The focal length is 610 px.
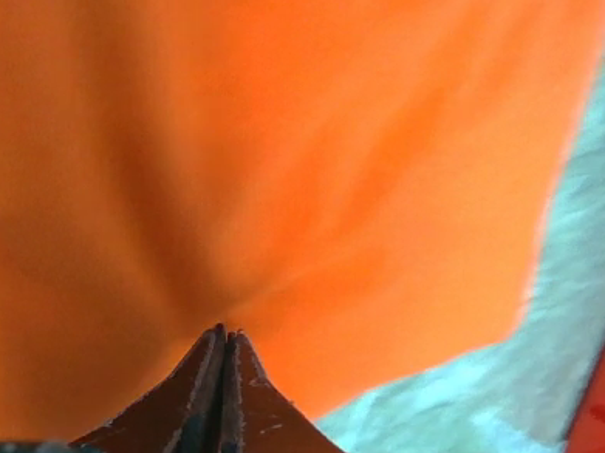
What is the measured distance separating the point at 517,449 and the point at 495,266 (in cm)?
20.1

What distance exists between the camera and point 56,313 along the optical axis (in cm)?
12.9

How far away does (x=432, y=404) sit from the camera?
0.930ft

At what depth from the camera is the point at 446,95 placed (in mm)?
188

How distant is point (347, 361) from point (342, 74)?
9.4 centimetres

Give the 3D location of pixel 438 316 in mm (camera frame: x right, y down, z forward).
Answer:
(51, 34, 230)

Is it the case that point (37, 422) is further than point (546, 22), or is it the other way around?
point (546, 22)

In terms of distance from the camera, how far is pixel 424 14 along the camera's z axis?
0.555 ft

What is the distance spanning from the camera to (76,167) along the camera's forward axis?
0.401 feet

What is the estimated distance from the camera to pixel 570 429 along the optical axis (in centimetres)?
44.2

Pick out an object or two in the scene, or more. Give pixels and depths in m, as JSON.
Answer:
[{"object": "orange cloth", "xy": [223, 130], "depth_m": 0.141}]

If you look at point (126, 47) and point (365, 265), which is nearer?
point (126, 47)

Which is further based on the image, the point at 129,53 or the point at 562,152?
the point at 562,152

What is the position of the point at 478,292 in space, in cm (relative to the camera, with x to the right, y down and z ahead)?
(6.9, 2.7, 24.5)

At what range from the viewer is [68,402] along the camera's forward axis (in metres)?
0.138

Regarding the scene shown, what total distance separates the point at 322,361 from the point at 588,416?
12.09 inches

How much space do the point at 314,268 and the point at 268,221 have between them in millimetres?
25

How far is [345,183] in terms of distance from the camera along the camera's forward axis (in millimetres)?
171
